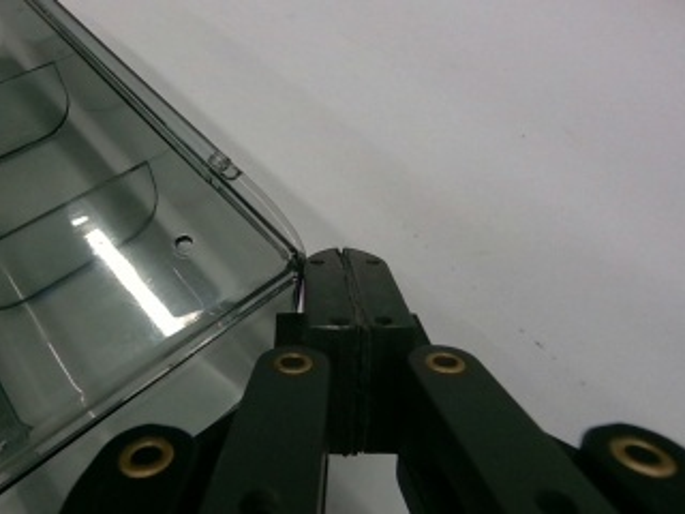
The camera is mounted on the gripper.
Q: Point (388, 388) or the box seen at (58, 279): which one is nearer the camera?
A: point (388, 388)
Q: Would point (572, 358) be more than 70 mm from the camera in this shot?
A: Yes
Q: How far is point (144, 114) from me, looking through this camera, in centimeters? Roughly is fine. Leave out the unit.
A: 17
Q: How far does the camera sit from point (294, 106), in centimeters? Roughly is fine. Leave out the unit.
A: 18
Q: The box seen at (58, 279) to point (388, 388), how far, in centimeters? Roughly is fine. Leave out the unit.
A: 9
